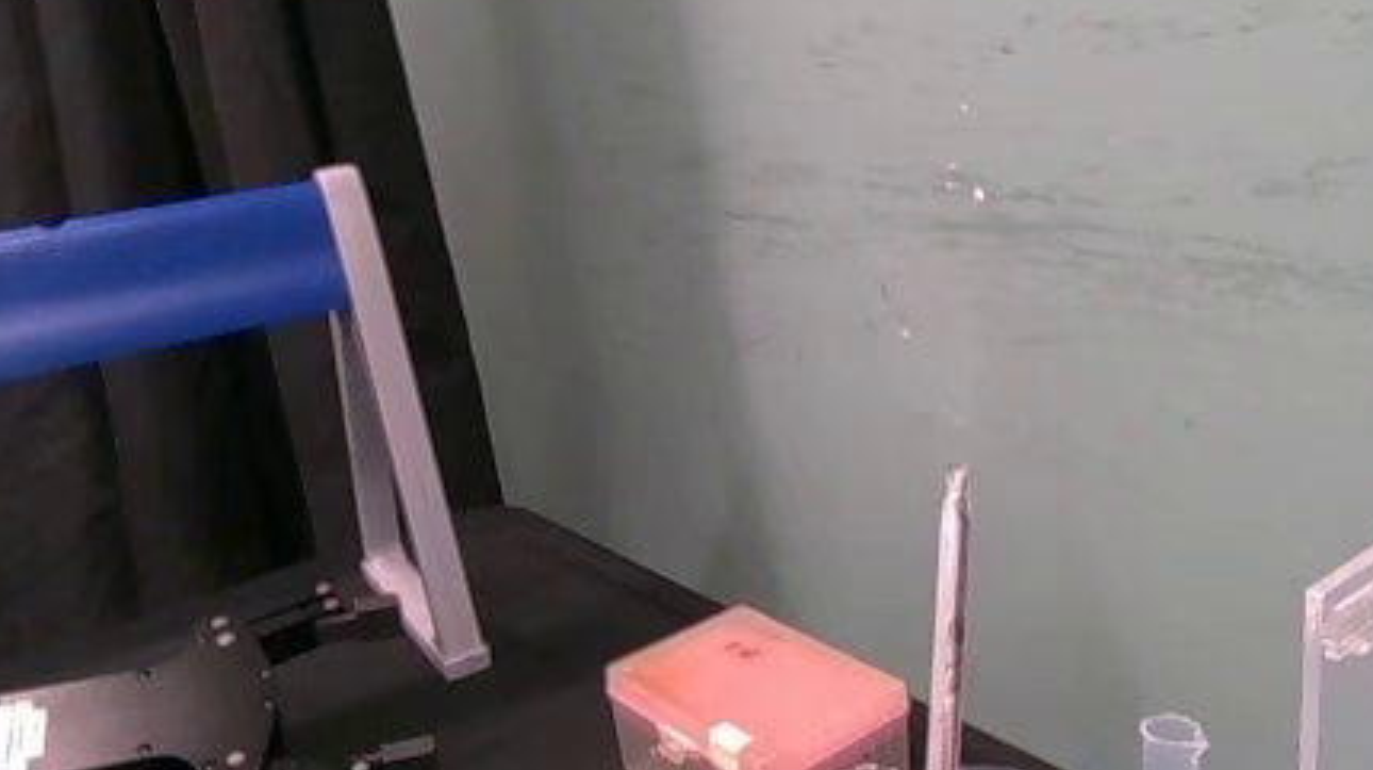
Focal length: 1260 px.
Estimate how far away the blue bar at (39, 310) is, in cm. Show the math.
True span ≈ 6.9 cm
Edge pixels: (26, 229), (50, 371)
Apparent span = √((50 - 26)² + (371 - 229)²) = 144 px
Distance = focal length × true span / apparent span = 1260 × 6.9 / 144 = 60.4 cm
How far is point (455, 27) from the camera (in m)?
1.413
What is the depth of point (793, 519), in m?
1.152
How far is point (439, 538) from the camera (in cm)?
69.3
